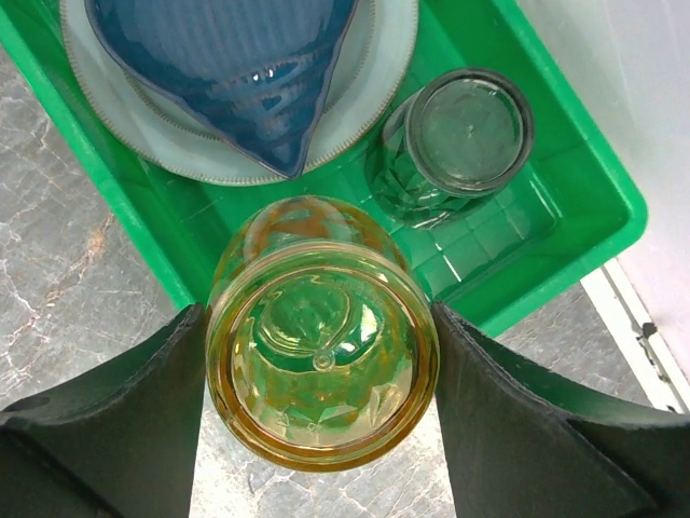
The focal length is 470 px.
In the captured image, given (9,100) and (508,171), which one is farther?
(9,100)

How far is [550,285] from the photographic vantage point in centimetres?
25.8

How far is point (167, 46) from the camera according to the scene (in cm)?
27.0

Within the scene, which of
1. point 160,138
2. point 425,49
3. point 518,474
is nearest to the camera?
point 518,474

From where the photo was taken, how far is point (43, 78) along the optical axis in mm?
238

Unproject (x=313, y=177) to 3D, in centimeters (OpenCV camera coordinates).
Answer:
(-2.1, -5.4, 31.1)

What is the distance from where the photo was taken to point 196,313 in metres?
0.13

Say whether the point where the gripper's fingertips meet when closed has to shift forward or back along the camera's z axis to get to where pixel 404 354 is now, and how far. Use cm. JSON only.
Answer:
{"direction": "back", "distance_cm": 2.2}

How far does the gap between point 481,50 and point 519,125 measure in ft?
0.30

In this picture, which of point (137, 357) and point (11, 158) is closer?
point (137, 357)

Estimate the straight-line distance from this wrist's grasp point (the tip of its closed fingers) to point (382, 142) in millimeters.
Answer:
154

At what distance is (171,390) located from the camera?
0.10m

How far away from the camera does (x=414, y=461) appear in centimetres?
31.6

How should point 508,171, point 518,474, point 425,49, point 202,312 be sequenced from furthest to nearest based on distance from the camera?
point 425,49
point 508,171
point 202,312
point 518,474

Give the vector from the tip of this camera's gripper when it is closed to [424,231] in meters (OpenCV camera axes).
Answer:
(0.061, -0.036, 0.168)

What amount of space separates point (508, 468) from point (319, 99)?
231 mm

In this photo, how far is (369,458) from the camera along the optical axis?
0.409 ft

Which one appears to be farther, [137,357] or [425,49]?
[425,49]

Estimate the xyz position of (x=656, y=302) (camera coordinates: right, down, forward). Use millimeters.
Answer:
(225, 32, 344)

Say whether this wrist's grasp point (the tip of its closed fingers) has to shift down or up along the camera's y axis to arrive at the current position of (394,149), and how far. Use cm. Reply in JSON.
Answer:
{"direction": "up", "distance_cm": 7.6}

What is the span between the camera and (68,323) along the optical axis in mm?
299

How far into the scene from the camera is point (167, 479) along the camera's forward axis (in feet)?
0.31

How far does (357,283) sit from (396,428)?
4.1 cm

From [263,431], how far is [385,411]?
0.03 meters

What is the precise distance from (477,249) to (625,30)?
5.73 inches

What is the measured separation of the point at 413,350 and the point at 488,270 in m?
0.21

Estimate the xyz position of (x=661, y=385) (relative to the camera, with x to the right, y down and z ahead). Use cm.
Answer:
(23.1, 9.2, 34.6)
